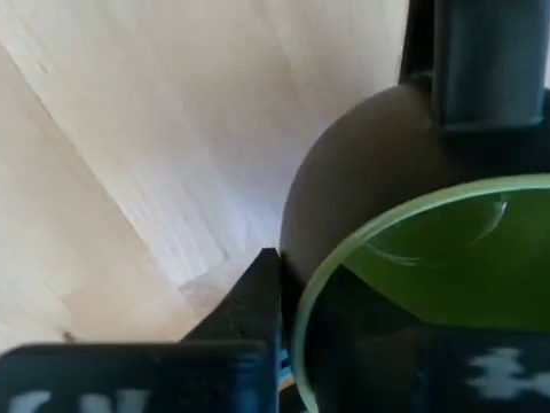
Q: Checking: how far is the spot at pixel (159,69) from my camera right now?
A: 139 mm
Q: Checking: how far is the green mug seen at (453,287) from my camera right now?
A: 132 mm
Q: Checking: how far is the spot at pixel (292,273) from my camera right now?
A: 87 mm
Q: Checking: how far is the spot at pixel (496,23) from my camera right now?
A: 70 mm
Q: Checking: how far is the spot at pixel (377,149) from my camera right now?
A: 82 mm
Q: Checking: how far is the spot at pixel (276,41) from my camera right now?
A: 149 mm
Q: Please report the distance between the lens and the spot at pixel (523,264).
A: 125 mm
